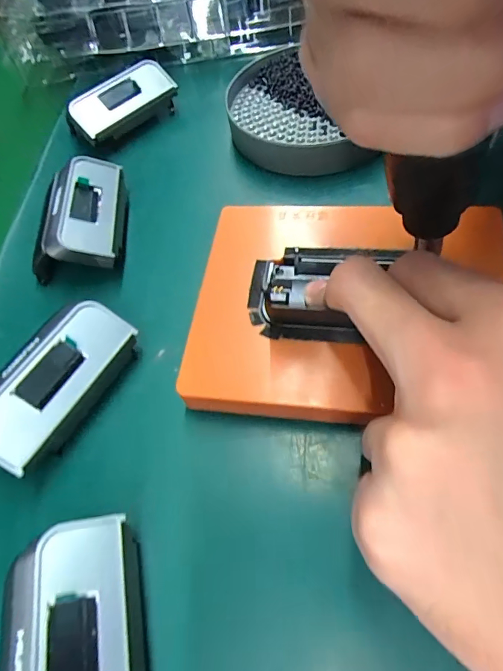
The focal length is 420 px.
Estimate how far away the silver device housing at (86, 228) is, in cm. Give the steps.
Edge pixels: (120, 166), (40, 284)
Physical size ≈ 8.2 cm
Size in the image = sqrt((120 - 40)^2 + (284 - 166)^2) = 143 px
Distance = focal length * physical size / size in the image = 420 * 8.2 / 143 = 24.1 cm
